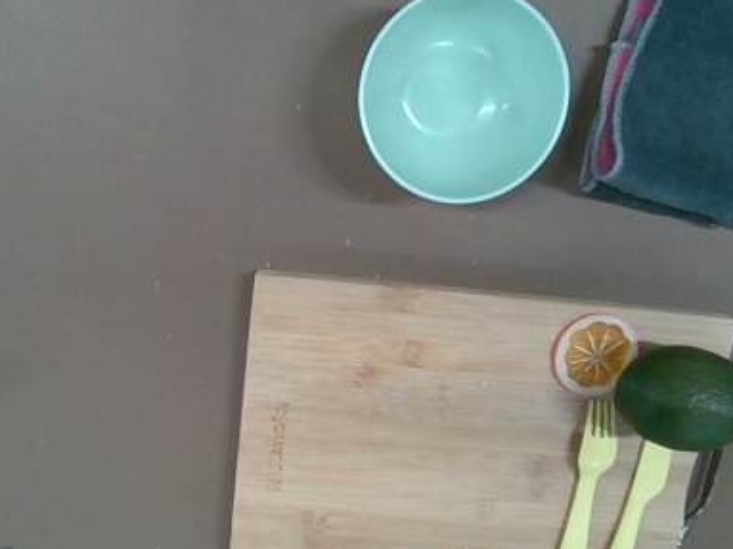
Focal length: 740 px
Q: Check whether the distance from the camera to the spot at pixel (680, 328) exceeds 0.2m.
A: yep
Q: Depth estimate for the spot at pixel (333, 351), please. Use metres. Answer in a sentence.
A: The camera sees the spot at pixel (333, 351) at a depth of 0.493m.
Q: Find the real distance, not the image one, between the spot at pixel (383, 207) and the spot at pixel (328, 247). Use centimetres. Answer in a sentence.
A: A straight line from the spot at pixel (383, 207) to the spot at pixel (328, 247) would be 4.5cm long.
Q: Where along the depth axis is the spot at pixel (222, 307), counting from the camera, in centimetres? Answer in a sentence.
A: The spot at pixel (222, 307) appears at a camera distance of 49.2cm.
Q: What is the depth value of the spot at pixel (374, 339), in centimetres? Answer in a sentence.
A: From where the picture was taken, the spot at pixel (374, 339) is about 49.4cm away.
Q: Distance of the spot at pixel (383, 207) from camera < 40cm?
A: nope
